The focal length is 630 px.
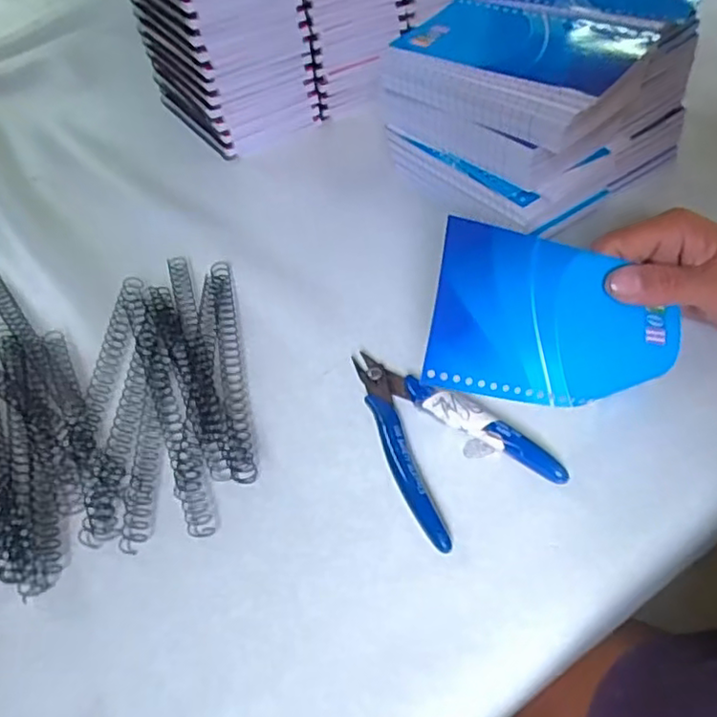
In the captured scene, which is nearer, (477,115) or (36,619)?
(36,619)

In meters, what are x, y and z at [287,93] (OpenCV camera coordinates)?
(-0.057, -0.211, 0.499)

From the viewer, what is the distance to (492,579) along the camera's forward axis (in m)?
0.266

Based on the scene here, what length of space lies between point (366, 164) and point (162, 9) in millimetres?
185

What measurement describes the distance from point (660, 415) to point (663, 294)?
0.062 metres

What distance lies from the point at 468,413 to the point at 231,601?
0.461 ft

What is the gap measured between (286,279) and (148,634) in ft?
0.739

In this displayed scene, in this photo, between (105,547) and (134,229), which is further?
(134,229)

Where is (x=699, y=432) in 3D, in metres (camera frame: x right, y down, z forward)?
(0.170, 0.037, 0.314)

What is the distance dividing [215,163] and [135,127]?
111mm

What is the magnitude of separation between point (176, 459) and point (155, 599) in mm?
68

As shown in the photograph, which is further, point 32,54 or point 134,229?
point 32,54

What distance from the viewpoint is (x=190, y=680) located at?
0.251m

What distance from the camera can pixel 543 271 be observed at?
11.85 inches

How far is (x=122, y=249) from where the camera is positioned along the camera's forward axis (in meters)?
0.431

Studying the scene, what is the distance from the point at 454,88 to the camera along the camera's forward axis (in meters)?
0.354

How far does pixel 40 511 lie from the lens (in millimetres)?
300

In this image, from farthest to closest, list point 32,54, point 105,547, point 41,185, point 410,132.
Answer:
point 32,54, point 41,185, point 410,132, point 105,547

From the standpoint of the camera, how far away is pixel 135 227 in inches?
17.82

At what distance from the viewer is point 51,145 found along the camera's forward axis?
550 millimetres

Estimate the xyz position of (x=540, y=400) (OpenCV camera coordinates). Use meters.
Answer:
(0.088, 0.020, 0.302)

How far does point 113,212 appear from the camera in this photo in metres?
0.471

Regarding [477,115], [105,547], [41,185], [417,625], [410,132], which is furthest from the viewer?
[41,185]
